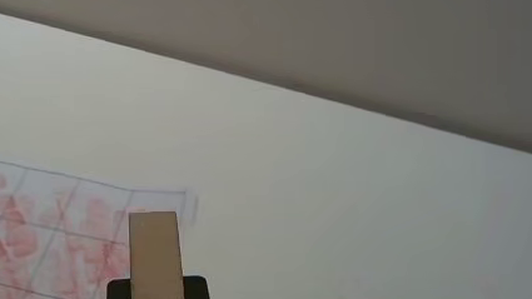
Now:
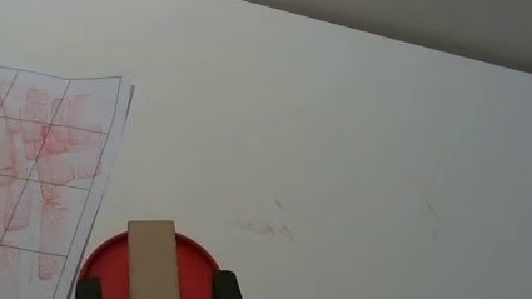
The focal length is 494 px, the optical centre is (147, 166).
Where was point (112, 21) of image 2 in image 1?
[173, 127]
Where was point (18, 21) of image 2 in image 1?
[78, 124]
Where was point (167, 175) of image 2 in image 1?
out of view
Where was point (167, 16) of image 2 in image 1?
[229, 124]
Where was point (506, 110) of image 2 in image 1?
out of view
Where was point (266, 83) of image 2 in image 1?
[334, 201]
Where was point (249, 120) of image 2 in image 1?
[319, 244]
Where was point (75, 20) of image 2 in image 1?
[136, 125]
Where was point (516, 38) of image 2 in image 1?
out of view
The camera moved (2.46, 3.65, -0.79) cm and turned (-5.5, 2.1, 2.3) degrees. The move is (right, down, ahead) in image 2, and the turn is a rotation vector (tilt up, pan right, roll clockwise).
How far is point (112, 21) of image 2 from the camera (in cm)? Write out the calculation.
Match in image 1: (173, 127)
Lens distortion: small
Without the rotation = (173, 127) rotated by (5.5, -2.1, -2.3) degrees = (153, 78)
Disparity in y = 78 - 21 = 57 px
Pixels from centre = 78 - 166 = -88 px
Depth = (focal length * move down - pixels from centre * move ahead) / disparity = (494 * 3.65 - (-88) * (-0.79)) / 57 = (1803.1 - 69.52) / 57 = 1733.58 / 57 = 30.4 cm
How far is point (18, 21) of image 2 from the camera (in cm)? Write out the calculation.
Match in image 1: (78, 124)
Lens distortion: small
Without the rotation = (78, 124) rotated by (5.5, -2.1, -2.3) degrees = (56, 79)
Disparity in y = 79 - 21 = 58 px
Pixels from centre = 79 - 166 = -87 px
Depth = (focal length * move down - pixels from centre * move ahead) / disparity = (494 * 3.65 - (-87) * (-0.79)) / 58 = (1803.1 - 68.73) / 58 = 1734.37 / 58 = 29.9 cm
